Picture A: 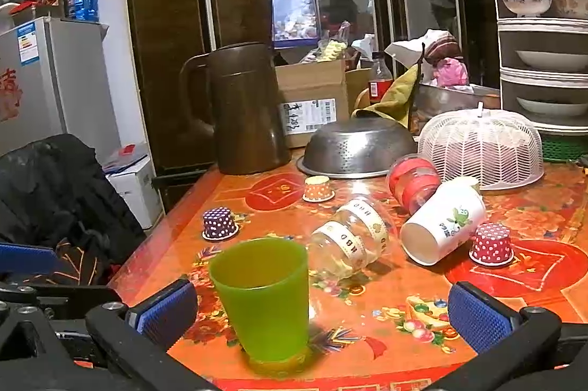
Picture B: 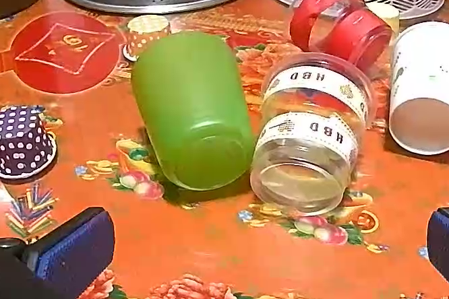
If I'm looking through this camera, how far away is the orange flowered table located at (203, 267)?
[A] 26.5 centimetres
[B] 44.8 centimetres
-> A
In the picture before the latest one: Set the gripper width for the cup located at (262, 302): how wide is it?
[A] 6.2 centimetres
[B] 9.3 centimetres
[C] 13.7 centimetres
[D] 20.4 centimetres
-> A
